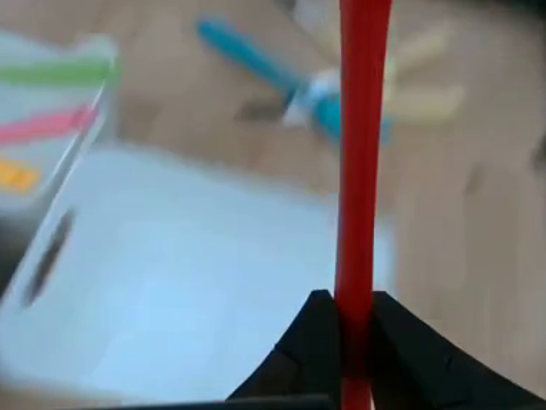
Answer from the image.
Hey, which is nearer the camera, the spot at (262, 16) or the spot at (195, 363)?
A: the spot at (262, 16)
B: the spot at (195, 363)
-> B
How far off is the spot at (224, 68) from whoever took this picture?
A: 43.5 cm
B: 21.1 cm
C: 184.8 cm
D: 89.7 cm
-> A
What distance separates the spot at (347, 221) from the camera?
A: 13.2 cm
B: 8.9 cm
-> B
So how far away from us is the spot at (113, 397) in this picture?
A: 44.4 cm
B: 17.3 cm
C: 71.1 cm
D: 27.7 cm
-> D
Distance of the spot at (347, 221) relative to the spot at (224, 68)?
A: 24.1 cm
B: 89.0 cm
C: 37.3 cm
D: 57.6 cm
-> C
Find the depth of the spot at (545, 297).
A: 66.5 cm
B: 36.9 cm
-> B
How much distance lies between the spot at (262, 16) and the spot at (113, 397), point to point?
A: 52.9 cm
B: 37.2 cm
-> B
